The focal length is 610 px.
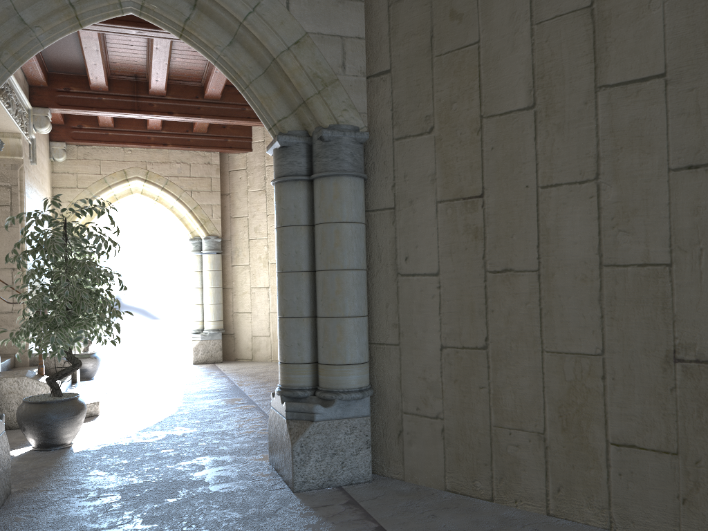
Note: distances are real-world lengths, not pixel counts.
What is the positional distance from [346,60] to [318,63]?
15 cm

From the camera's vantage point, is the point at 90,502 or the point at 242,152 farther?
the point at 242,152

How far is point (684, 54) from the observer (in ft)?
7.07

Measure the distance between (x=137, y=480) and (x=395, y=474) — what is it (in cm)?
133

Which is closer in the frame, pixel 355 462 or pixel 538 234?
pixel 538 234

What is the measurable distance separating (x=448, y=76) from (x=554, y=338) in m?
1.28

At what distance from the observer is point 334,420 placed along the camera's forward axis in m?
2.97

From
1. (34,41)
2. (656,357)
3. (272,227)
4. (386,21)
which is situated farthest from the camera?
(272,227)

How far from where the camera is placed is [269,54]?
2.97 metres

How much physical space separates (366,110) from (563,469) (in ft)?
6.23

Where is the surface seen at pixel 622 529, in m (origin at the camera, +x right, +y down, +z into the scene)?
(1.02, 0.90, 2.33)

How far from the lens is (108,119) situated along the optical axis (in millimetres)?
7600

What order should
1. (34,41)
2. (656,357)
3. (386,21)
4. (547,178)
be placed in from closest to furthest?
(656,357)
(547,178)
(34,41)
(386,21)

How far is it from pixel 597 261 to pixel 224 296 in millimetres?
7019

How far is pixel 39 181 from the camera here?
6816 mm

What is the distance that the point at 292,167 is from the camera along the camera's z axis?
121 inches

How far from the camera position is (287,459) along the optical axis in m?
3.00

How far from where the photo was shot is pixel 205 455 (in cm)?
363

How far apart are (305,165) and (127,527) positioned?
1.84 metres

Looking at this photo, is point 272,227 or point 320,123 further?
point 272,227

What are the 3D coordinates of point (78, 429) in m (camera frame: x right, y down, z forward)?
(-1.77, 0.87, 3.94)

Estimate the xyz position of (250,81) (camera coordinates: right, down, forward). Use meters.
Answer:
(-0.51, -1.05, 3.03)

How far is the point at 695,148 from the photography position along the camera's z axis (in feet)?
7.01
